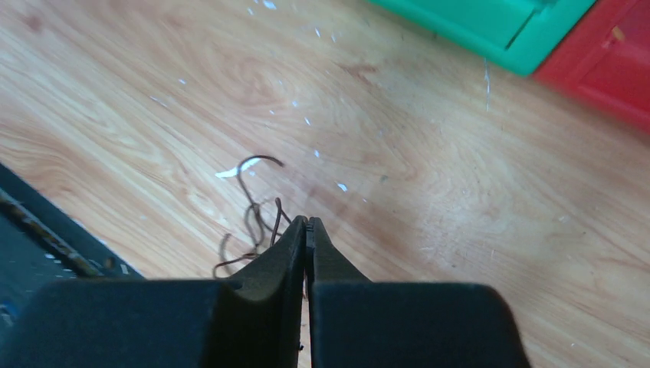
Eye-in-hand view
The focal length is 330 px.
need distance point [198, 271] to point [63, 136]
Answer in centimetres. Best guess: 15 centimeters.
Which of these two is further from the camera: point [554, 127], point [198, 271]? I think point [198, 271].
Which one is more in the foreground, point [63, 136] or point [411, 111]? Point [411, 111] is the nearer one.
How far does point [25, 172] lie from the point of view of this shot (centimetres)? Point [25, 172] sits about 27 centimeters away.
How far does point [559, 115] lie from the point of view of this shot (centimetres)? It's about 17 centimeters away.
How long would a straight line from point [411, 111] to point [559, 115] be (centimetres)? About 8 centimeters, straight-line.
Point [554, 127] and point [25, 172]: distance (centimetres)? I'd say 38 centimeters.
